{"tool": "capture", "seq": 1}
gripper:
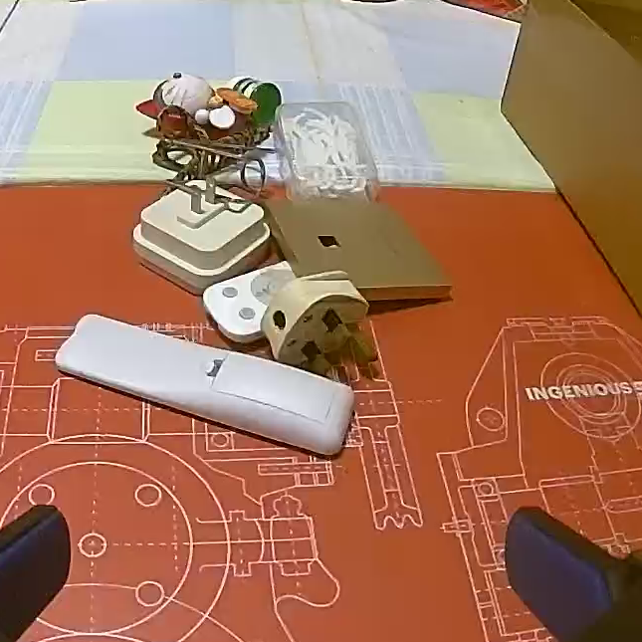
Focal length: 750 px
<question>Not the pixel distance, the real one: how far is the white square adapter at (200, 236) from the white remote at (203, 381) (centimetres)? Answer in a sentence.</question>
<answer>The straight-line distance between the white square adapter at (200, 236) and the white remote at (203, 381) is 9.3 cm.</answer>
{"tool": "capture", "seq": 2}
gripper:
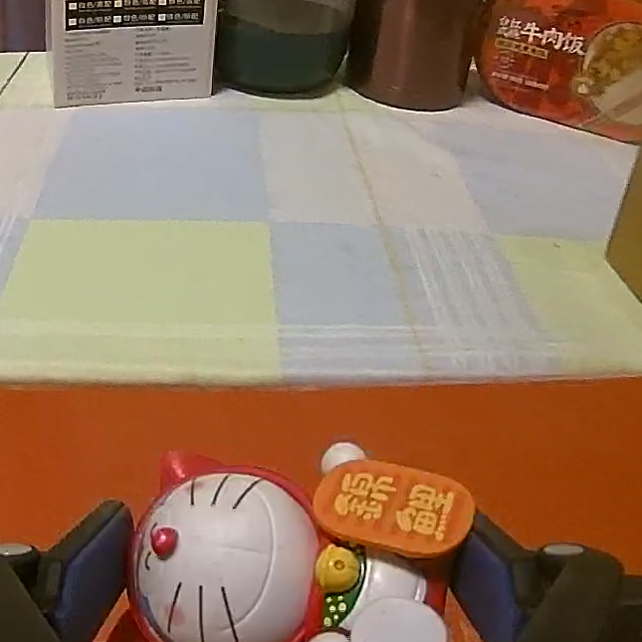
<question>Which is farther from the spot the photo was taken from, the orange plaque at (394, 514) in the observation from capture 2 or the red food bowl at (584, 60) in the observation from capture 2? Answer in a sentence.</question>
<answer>For the orange plaque at (394, 514) in the observation from capture 2 versus the red food bowl at (584, 60) in the observation from capture 2, the deeper object is the red food bowl.</answer>
